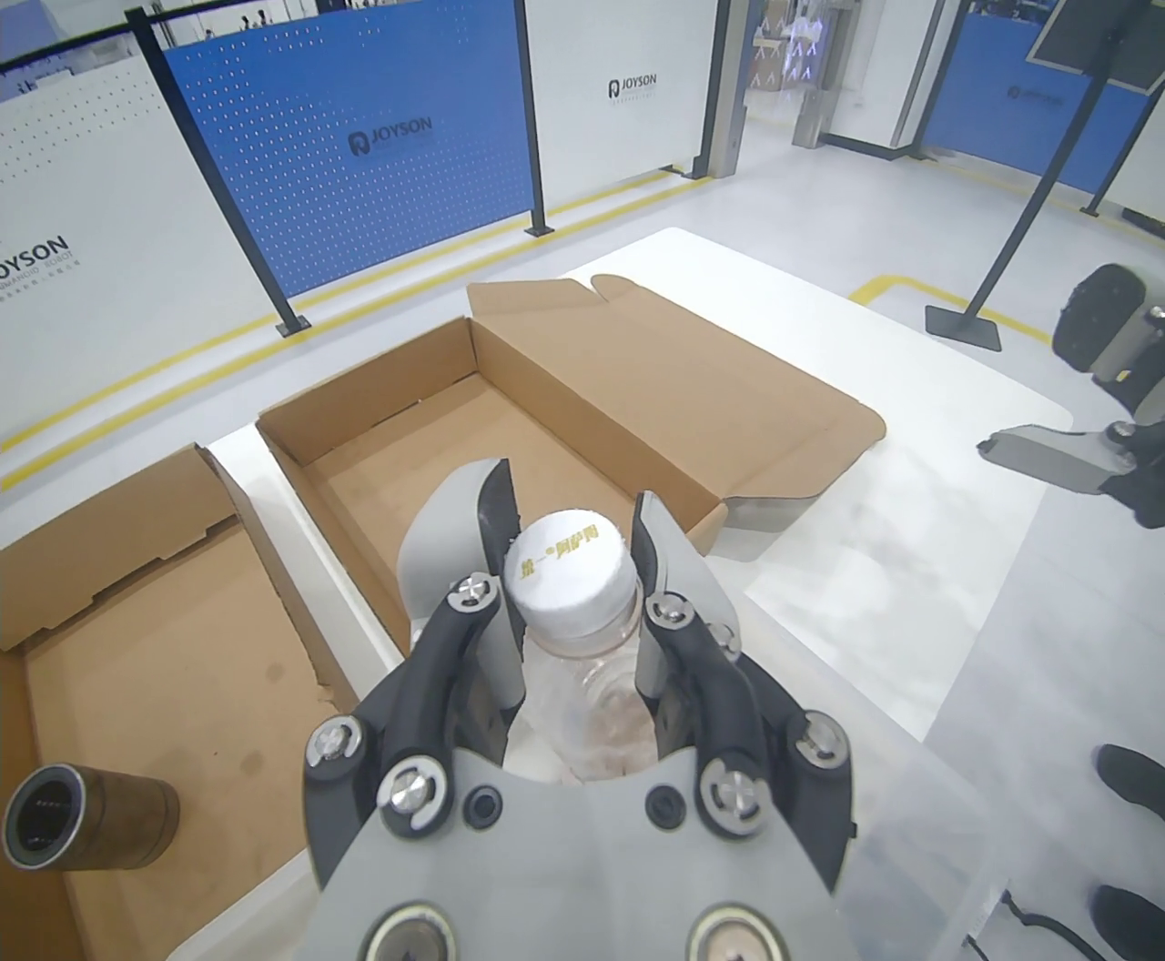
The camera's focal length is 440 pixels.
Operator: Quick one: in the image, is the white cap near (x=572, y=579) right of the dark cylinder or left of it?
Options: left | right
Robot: right
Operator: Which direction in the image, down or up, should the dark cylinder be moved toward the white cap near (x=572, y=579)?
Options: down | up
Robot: up
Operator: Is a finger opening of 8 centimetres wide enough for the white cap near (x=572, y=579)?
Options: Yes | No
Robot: Yes
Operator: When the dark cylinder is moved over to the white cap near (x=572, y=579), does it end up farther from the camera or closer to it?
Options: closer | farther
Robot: closer
